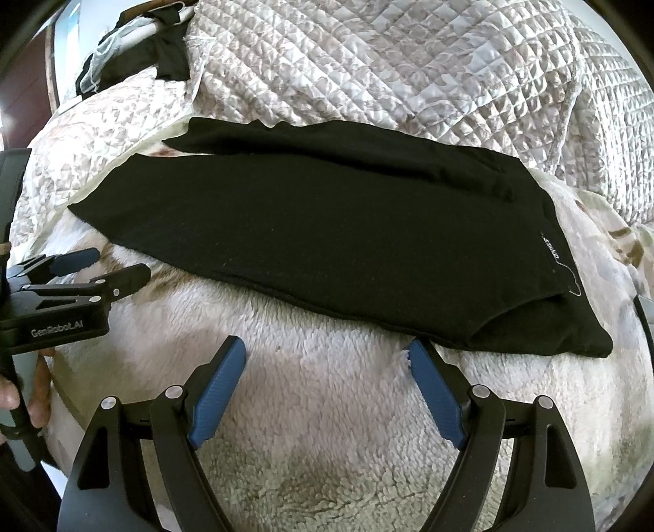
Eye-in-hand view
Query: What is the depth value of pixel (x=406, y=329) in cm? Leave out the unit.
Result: 11.8
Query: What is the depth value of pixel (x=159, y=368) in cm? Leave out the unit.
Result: 10.4
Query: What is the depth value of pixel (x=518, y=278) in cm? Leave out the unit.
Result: 13.5
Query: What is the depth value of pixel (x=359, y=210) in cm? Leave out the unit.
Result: 18.4
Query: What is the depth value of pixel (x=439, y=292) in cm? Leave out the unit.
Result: 13.1
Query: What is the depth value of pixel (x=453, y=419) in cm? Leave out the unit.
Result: 6.2
